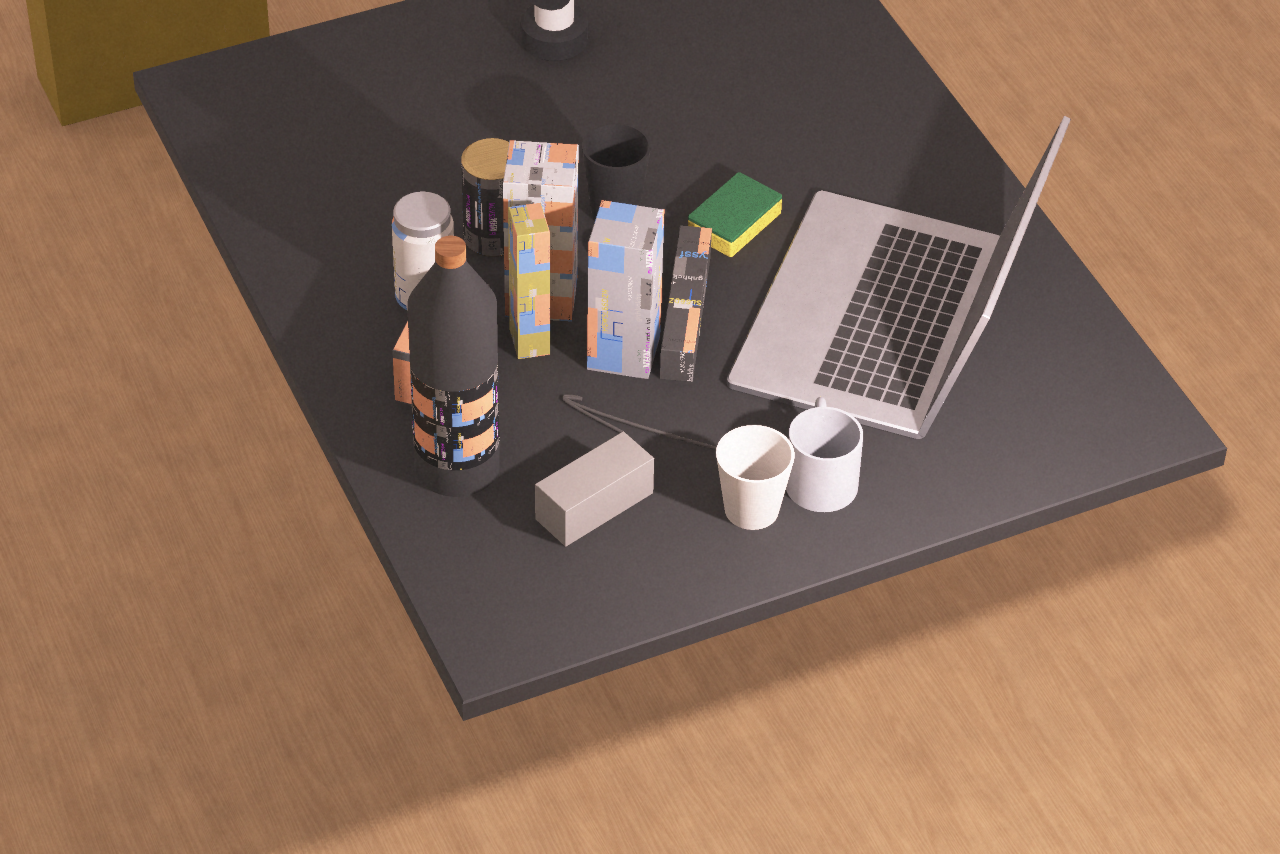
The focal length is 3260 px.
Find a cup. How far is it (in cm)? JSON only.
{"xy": [754, 474], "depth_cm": 333.3}
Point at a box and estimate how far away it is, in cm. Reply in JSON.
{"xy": [529, 280], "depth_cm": 339.2}
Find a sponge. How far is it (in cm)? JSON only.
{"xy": [737, 213], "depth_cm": 359.5}
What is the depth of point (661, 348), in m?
3.426
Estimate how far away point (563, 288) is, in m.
3.478
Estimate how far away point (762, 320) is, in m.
3.504
